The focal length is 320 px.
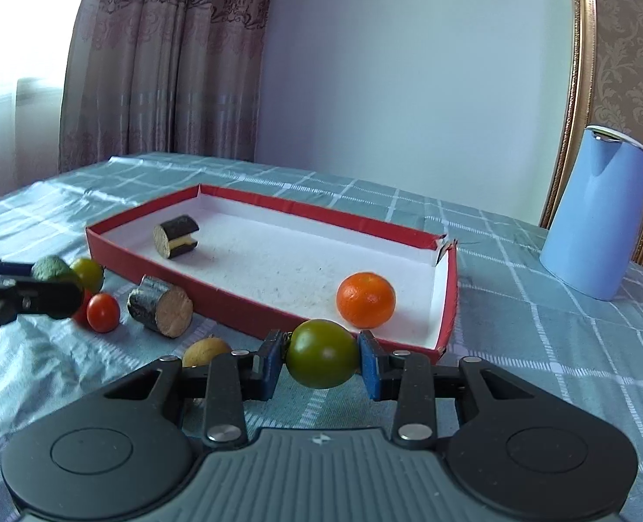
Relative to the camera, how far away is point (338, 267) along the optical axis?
0.311 m

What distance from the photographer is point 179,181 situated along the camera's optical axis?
1.731 ft

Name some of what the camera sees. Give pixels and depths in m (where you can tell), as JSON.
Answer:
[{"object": "brown longan", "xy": [204, 350]}, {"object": "green tomato", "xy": [322, 353], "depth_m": 0.122}, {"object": "blue kettle", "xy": [595, 213], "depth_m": 0.315}]

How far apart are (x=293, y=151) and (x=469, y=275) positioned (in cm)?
113.4

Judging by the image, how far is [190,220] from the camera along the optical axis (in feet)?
0.943

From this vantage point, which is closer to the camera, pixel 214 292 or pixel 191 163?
pixel 214 292

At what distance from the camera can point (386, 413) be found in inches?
6.57

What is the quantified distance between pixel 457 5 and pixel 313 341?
1.212m

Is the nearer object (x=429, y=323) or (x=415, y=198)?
(x=429, y=323)

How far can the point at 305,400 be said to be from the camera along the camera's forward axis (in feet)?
0.560

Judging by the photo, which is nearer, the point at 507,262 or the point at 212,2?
the point at 507,262

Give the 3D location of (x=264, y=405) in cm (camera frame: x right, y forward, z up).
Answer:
(-3.1, 16.3, -7.9)

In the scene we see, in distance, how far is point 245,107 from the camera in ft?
4.317

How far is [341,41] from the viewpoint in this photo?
1.043 metres

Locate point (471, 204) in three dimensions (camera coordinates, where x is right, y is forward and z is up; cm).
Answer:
(51.3, 101.8, 19.1)

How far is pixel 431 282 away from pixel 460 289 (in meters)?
0.032

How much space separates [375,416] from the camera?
6.47 inches

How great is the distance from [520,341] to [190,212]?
392mm
